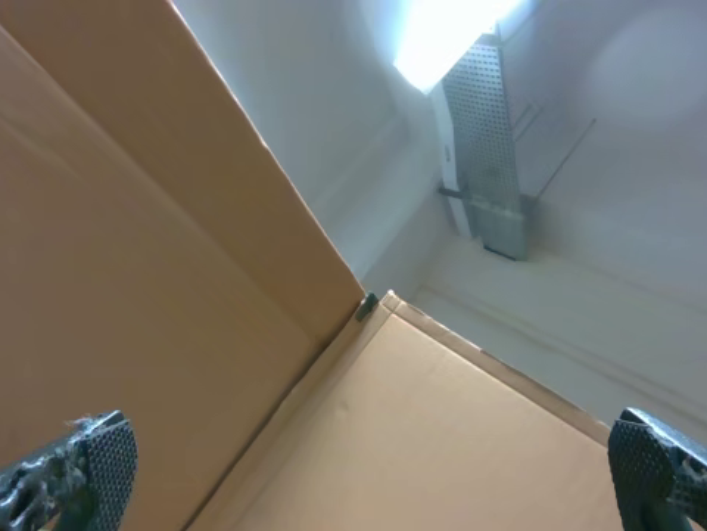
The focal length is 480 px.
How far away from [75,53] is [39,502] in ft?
1.687

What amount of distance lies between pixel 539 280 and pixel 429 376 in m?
2.185

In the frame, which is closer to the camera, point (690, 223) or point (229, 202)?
point (229, 202)

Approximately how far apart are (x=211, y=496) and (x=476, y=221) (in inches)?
99.36

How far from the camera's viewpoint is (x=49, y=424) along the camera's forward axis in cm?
57.8

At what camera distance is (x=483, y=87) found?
2.285 metres

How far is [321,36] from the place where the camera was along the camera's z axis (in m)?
2.321

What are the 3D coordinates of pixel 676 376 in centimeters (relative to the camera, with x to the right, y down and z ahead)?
(162.0, 55.7, 229.7)

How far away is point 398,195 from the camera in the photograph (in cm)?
298.4

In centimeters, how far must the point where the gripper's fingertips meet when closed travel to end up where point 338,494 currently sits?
86.8

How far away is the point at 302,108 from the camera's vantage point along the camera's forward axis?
240.8 centimetres

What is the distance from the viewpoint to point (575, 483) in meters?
0.758

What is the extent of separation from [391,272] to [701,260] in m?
1.686

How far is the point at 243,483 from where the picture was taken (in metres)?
0.894

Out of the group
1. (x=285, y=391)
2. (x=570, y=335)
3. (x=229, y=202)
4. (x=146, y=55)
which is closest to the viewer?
(x=146, y=55)

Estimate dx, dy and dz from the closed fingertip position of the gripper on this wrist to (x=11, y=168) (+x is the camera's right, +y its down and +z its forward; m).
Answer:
(-0.327, -0.125, 0.368)

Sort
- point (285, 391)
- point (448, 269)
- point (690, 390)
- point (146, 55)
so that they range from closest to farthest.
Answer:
point (146, 55)
point (285, 391)
point (690, 390)
point (448, 269)

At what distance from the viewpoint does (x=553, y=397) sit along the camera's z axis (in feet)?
2.754

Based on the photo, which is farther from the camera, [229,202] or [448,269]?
[448,269]

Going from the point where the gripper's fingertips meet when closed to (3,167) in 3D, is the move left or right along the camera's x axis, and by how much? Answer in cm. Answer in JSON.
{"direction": "left", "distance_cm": 33.0}

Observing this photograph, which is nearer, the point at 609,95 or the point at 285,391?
the point at 285,391

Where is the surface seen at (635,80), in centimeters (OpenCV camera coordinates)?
(136.0, -89.1, 222.4)

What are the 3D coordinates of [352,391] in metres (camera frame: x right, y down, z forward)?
(0.000, 0.255, 0.968)

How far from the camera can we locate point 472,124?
2.503 metres

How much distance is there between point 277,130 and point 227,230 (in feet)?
5.884

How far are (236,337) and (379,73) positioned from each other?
7.344 feet

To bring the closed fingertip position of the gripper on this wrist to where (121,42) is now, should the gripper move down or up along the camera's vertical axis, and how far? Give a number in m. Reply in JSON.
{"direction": "up", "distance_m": 0.261}
